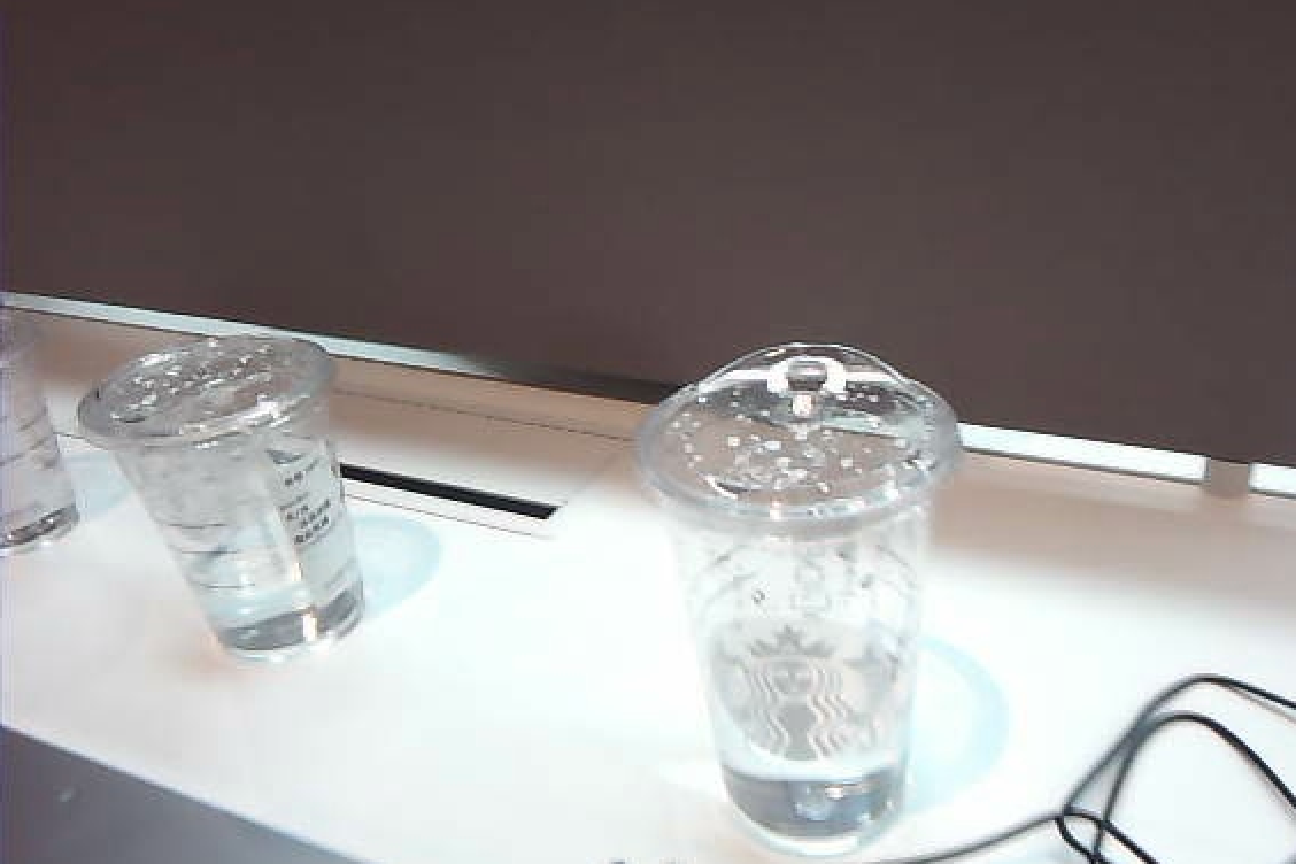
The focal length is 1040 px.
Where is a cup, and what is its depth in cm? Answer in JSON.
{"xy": [214, 426], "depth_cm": 39.8}
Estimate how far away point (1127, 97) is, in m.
0.44
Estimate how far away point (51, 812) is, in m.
0.37
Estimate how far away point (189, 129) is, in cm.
67.9
